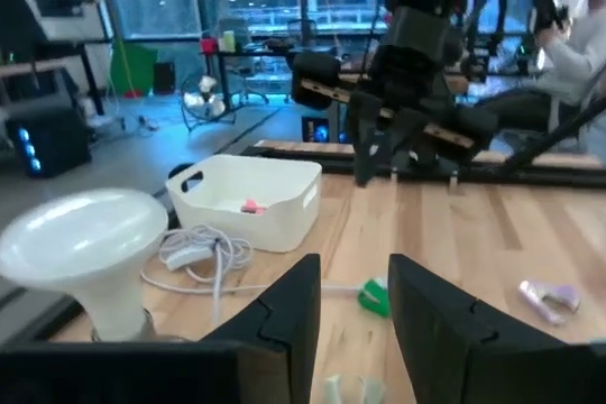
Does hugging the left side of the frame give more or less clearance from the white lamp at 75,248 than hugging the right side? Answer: less
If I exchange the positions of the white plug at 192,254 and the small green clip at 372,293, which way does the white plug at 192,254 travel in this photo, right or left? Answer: right
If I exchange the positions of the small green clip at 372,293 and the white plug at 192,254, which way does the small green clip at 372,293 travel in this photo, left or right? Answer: left
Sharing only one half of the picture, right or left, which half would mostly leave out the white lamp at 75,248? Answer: right
